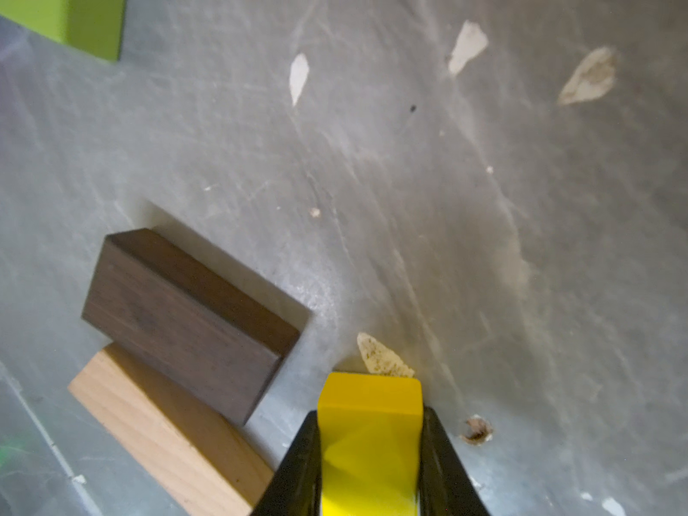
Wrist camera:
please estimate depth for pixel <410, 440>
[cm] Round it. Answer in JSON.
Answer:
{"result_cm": 8}
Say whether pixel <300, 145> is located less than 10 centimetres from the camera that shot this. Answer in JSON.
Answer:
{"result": true}
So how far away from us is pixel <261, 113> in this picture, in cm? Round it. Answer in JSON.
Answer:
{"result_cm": 8}
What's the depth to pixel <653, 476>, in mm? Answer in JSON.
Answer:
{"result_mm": 82}
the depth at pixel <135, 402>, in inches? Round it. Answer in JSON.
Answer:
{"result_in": 4}
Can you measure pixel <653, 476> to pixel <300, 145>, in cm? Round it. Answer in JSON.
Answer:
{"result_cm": 14}
